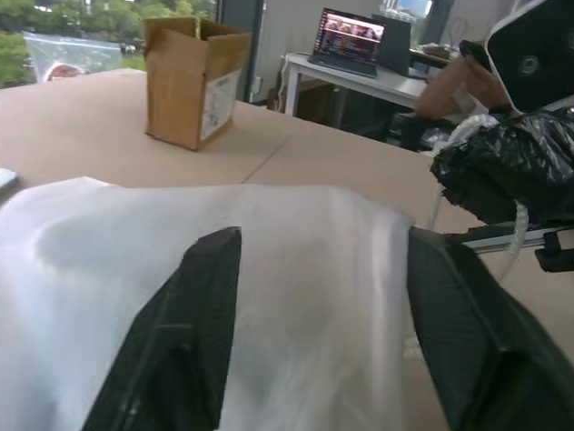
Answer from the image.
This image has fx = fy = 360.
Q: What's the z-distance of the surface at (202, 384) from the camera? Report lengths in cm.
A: 6.4 centimetres
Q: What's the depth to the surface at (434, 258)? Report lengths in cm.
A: 7.9 centimetres
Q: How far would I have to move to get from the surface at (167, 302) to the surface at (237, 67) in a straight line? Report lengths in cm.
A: 48.3 centimetres
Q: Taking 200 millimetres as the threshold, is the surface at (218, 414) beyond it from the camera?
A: no
